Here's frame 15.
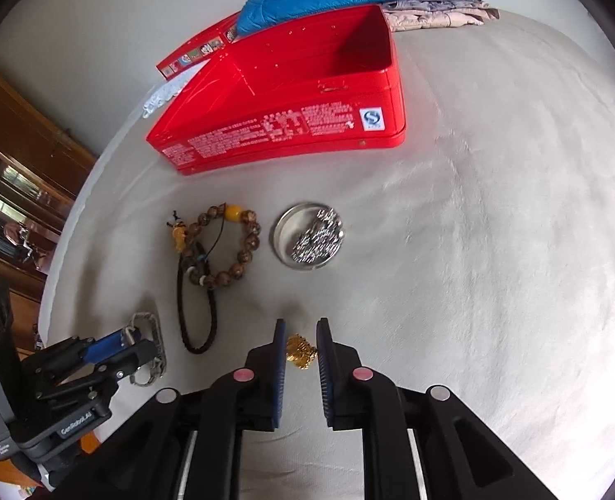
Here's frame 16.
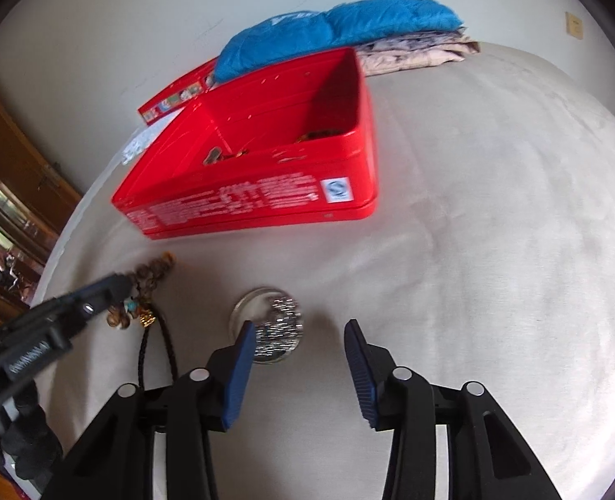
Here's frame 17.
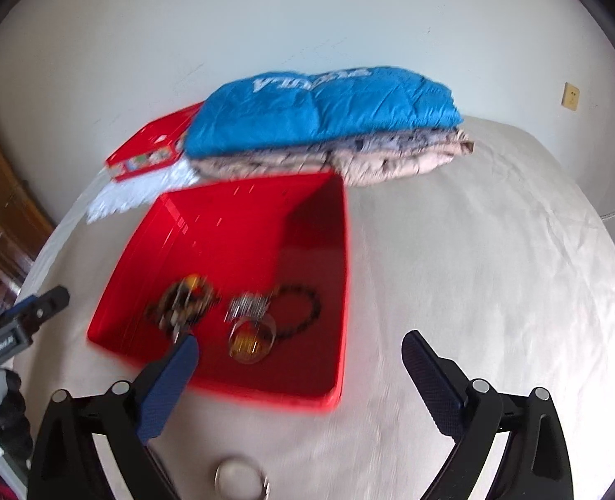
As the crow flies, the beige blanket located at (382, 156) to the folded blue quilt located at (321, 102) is 12.4cm.
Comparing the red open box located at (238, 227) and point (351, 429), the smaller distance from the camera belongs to point (351, 429).
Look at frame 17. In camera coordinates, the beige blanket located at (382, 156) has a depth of 35.0cm.
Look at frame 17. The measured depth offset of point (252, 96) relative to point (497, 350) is 20.7cm.
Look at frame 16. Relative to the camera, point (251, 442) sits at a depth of 11.1cm.
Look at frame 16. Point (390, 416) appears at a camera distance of 6.4cm.
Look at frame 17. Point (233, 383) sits 20.0cm from the camera.
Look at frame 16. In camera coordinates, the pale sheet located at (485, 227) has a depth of 13.7cm.
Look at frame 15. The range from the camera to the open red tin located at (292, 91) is 14.6cm.
